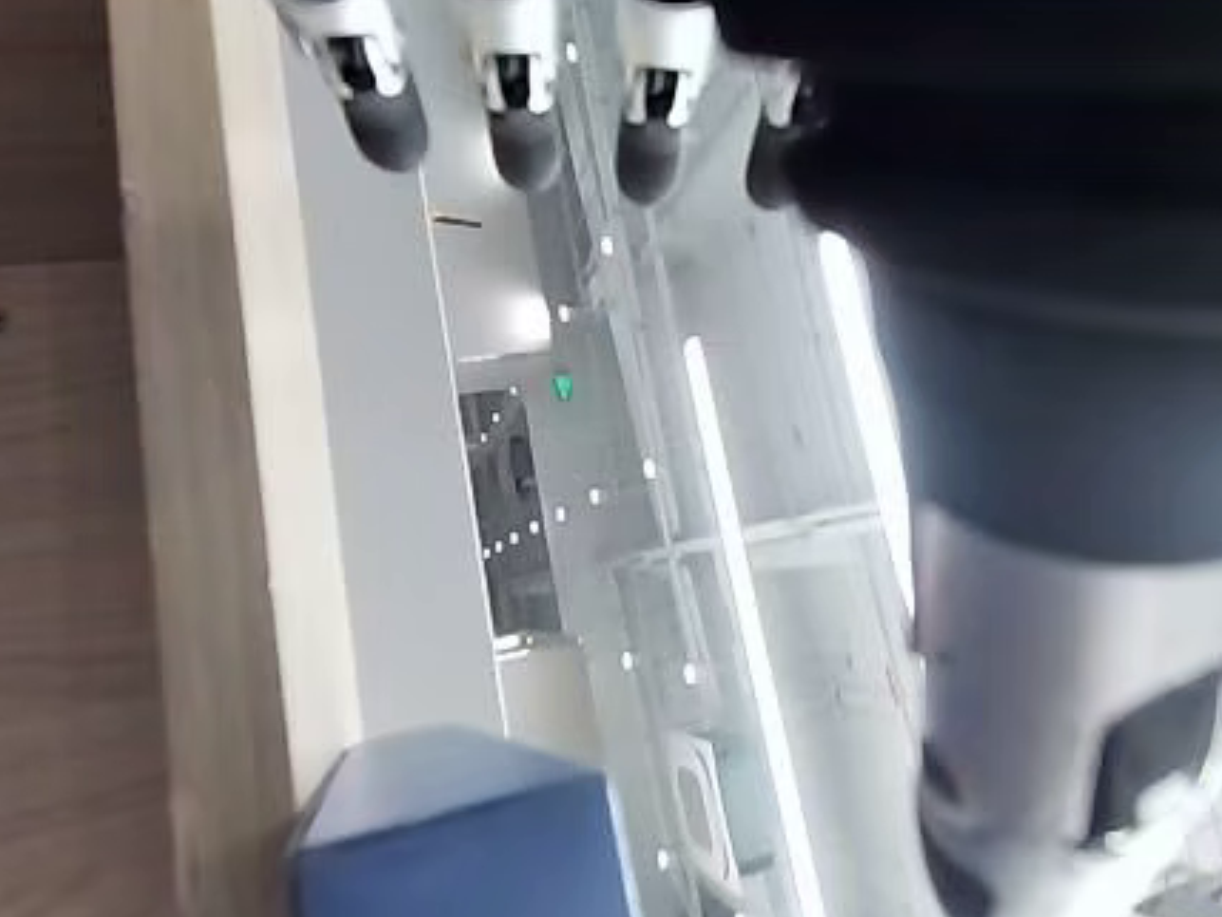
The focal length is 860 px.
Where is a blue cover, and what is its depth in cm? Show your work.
Position in the image: (457, 870)
Edge pixels: (291, 884), (628, 884)
Size in the image = 628 − 291 = 337 px
Physical size ≈ 3.2 cm
Distance from the camera = focal length × physical size ÷ size in the image = 860 × 3.2 ÷ 337 = 8.2 cm
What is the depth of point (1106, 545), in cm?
5.5
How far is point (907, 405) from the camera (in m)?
0.062
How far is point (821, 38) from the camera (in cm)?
5.2
